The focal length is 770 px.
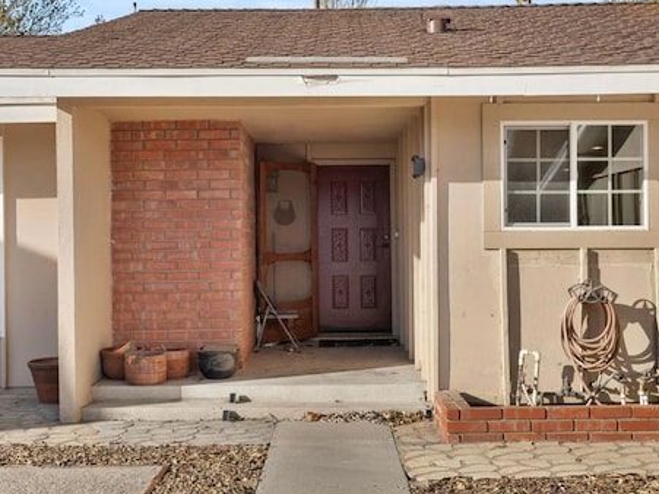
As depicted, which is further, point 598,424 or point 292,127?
point 292,127

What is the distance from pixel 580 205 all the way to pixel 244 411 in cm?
327

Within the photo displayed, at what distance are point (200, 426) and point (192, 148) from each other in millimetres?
2659

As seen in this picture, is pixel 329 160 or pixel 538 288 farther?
pixel 329 160

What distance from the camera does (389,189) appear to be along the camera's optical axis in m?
9.71

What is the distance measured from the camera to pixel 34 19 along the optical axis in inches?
876

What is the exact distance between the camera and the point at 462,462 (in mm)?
5261

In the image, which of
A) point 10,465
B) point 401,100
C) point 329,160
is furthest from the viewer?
point 329,160

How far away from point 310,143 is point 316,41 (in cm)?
212

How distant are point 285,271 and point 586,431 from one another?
4.44 meters

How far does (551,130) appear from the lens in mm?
6428

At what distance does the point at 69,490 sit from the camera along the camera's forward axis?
4.66 metres

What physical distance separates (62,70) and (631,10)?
20.1ft

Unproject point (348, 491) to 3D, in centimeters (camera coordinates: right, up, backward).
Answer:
(11, -147, -468)

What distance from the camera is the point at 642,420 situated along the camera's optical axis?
5.73 metres

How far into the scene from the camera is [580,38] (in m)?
7.04

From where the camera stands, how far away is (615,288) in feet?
21.0

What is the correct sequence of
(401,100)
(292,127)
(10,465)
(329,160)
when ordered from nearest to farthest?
1. (10,465)
2. (401,100)
3. (292,127)
4. (329,160)

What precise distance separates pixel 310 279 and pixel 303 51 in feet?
10.9

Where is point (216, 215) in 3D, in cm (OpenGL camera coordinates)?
(-109, 30, -746)

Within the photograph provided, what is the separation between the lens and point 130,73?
5.97 meters

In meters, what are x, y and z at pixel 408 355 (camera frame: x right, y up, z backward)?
(0.82, -1.13, -8.09)
